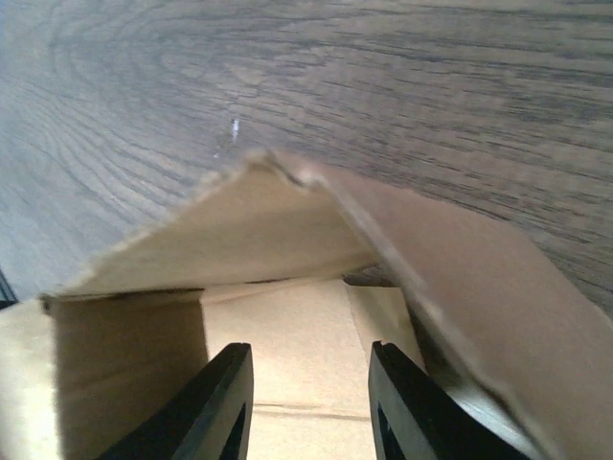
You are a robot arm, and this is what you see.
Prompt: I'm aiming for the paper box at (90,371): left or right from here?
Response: The paper box at (90,371) lies to the gripper's left.

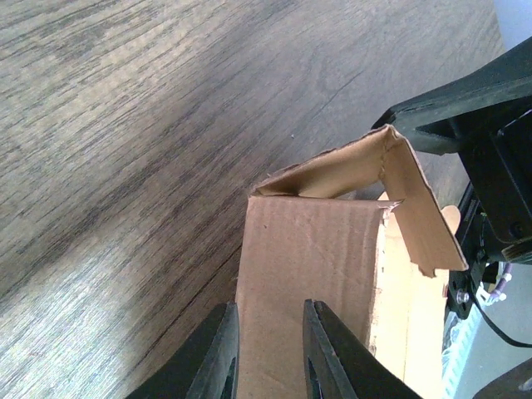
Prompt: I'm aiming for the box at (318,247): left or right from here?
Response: The box at (318,247) lies to the gripper's right.

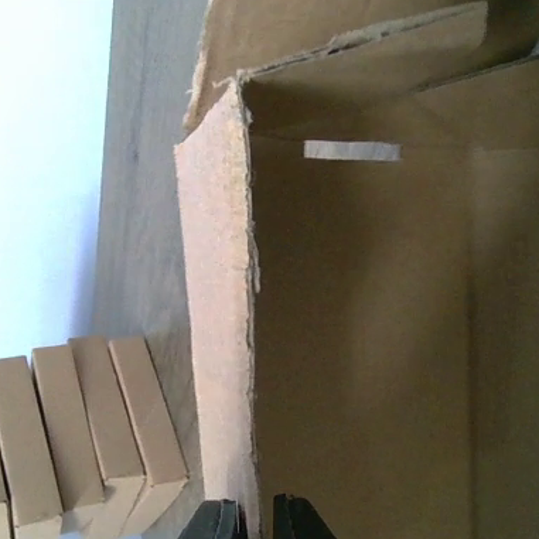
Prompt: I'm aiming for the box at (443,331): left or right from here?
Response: The box at (443,331) lies to the gripper's right.

